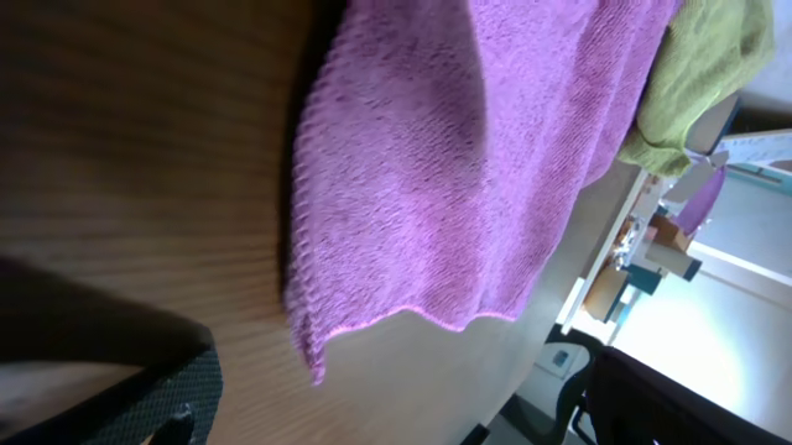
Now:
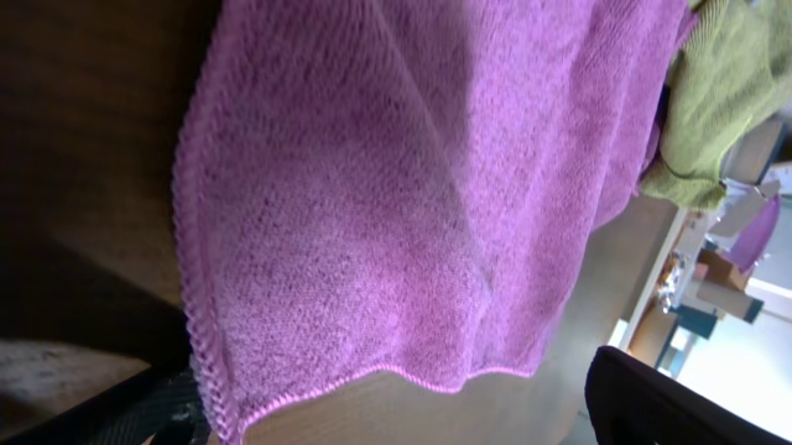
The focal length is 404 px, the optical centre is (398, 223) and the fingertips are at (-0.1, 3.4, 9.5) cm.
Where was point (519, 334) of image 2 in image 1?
[509, 283]
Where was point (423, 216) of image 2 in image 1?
[469, 174]
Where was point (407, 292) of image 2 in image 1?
[439, 240]
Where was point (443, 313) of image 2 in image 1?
[468, 259]
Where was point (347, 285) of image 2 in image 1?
[396, 233]
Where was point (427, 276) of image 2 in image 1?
[461, 226]
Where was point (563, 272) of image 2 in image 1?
[552, 228]
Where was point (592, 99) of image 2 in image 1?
[594, 71]
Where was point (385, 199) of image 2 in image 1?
[441, 158]
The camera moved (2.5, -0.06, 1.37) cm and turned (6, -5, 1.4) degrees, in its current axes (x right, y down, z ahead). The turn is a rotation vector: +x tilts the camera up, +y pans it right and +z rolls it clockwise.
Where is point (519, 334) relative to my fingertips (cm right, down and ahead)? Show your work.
Same point in image 1: (509, 283)
Lens distortion: small
Corrected for the turn = (509, 283) rotated by (-6, 5, -1.4) degrees = (553, 326)
Disparity in x = 553 − 519 = 34 px
Pixels from centre = 553 − 398 = 155 px
Depth = (focal length × move right − pixels from centre × move ahead) ÷ disparity = (404 × 2.5 − 155 × 1.37) ÷ 34 = (1010 − 212.35) ÷ 34 = 797.65 ÷ 34 = 23.5 cm
Right of the camera = (x − centre x) × depth ÷ focal length = (519 − 398) × 23.5 ÷ 404 = 7.0 cm
Down from the camera = (y − centre y) × depth ÷ focal length = (334 − 223) × 23.5 ÷ 404 = 6.5 cm
From the fingertips = (right, down, depth) − fingertips = (7.0, 6.5, 23.5) − (-0.1, 3.4, 9.5) = (7.1, 3.1, 14.0) cm
Is that point where the fingertips would close? no
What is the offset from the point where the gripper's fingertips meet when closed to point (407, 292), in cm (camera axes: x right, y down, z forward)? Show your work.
Same point in image 1: (439, 240)
Lens distortion: small
Corrected for the turn = (439, 240) rotated by (-6, 5, -1.4) degrees = (477, 282)
Disparity in x = 477 − 407 = 70 px
Pixels from centre = 477 − 398 = 79 px
Depth = (focal length × move right − pixels from centre × move ahead) ÷ disparity = (404 × 2.5 − 79 × 1.37) ÷ 70 = (1010 − 108.23) ÷ 70 = 901.77 ÷ 70 = 12.9 cm
Right of the camera = (x − centre x) × depth ÷ focal length = (407 − 398) × 12.9 ÷ 404 = 0.3 cm
Down from the camera = (y − centre y) × depth ÷ focal length = (292 − 223) × 12.9 ÷ 404 = 2.2 cm
From the fingertips = (right, down, depth) − fingertips = (0.3, 2.2, 12.9) − (-0.1, 3.4, 9.5) = (0.4, -1.2, 3.4) cm
Is that point where the fingertips would close? no
